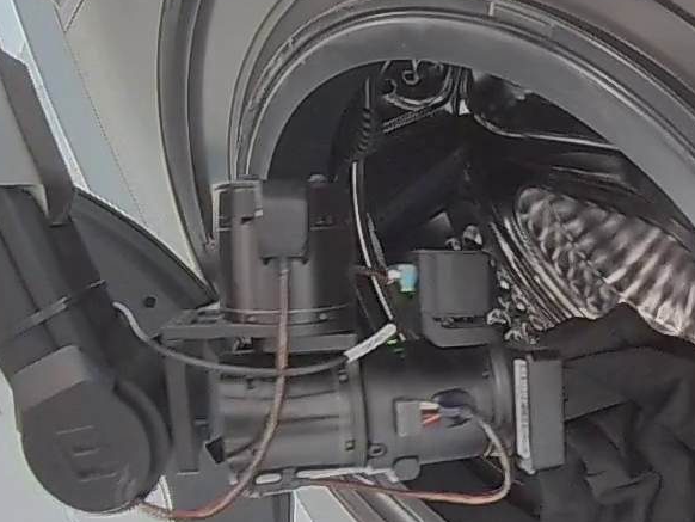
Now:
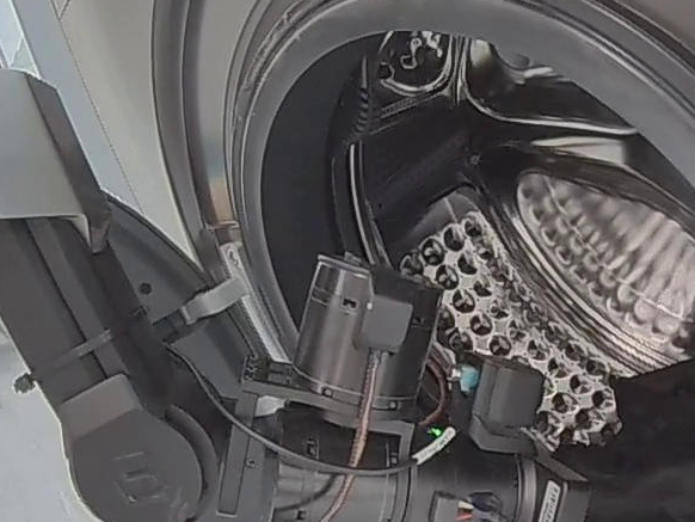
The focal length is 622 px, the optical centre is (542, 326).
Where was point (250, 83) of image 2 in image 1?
[254, 103]
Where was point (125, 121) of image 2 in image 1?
[131, 137]
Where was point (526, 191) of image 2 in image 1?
[526, 205]
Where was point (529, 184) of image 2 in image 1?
[530, 198]
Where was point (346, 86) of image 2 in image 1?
[350, 106]
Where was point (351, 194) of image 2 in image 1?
[353, 209]
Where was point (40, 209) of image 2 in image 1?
moved
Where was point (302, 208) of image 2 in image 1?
hidden
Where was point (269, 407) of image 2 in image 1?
moved
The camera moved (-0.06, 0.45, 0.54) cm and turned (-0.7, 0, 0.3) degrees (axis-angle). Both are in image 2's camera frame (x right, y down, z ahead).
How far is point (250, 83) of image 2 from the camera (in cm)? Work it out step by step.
Match in image 1: (254, 103)
Lens distortion: too large to triangulate
Depth by eye ≈ 24.8 cm
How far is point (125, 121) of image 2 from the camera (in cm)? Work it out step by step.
Match in image 1: (131, 137)
Lens distortion: too large to triangulate
Depth by eye ≈ 34.1 cm
